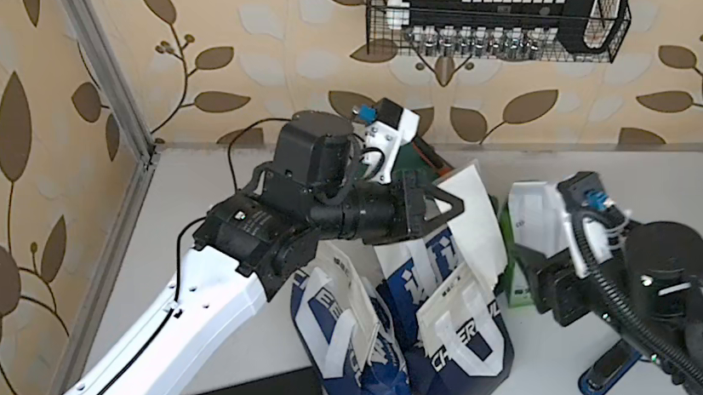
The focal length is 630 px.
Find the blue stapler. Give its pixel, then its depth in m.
(596, 382), 0.909 m
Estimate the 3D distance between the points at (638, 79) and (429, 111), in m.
0.386
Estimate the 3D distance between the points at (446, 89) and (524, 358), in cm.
50.8
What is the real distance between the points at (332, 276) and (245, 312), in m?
0.288
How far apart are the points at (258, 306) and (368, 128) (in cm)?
22.9
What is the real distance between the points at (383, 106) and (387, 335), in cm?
32.6
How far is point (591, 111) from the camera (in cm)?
121.1
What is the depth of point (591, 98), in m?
1.176
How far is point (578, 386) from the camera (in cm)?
92.2
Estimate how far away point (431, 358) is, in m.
0.776
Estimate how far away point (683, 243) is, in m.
0.467
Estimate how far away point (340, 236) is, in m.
0.600
